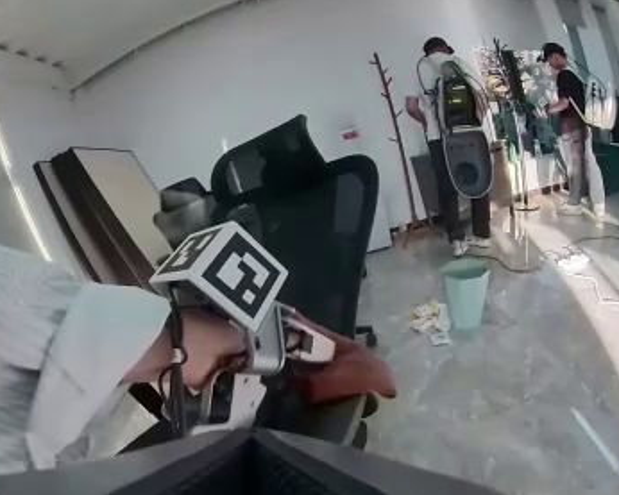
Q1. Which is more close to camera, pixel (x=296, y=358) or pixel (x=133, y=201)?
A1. I'd say pixel (x=296, y=358).

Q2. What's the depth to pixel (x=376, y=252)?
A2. That's 2.65 m.

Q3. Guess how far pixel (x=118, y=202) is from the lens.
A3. It's 1.95 m away.

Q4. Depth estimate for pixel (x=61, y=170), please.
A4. I'd say 1.70 m.

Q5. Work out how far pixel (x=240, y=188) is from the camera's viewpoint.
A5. It's roughly 0.75 m from the lens.

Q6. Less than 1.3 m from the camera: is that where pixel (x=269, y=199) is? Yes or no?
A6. Yes.

